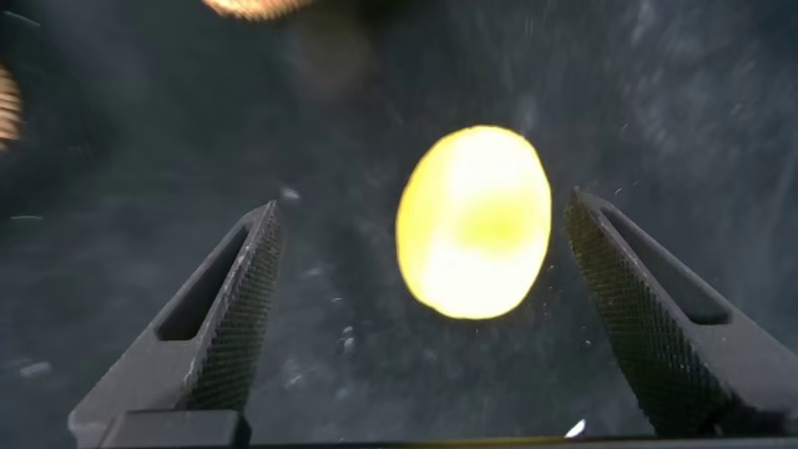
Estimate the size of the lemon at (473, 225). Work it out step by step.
True size ≈ 7.9 cm
Edges: (473, 127), (473, 318)
Size in the image = 318 − 127 = 191 px
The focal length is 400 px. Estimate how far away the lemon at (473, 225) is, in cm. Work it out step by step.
Depth = focal length × true size / size in the image = 400 × 7.9 / 191 = 16.5 cm
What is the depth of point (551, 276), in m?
0.22
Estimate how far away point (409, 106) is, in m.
0.20
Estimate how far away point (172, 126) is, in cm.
16.6
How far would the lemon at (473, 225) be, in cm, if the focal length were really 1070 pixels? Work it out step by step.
Depth = focal length × true size / size in the image = 1070 × 7.9 / 191 = 44.3 cm
